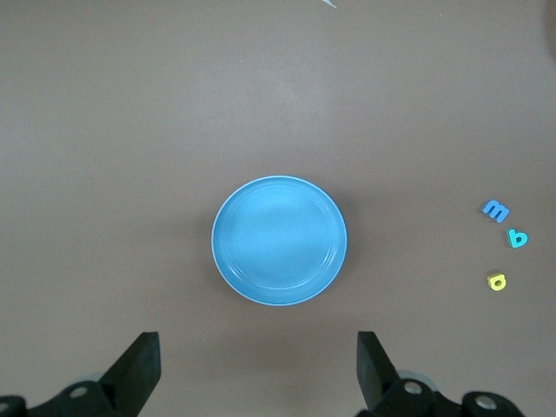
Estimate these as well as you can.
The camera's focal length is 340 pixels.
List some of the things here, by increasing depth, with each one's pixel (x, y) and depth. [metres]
- blue letter m: [493, 208]; 0.507 m
- blue plate: [277, 241]; 0.510 m
- turquoise letter b: [516, 240]; 0.520 m

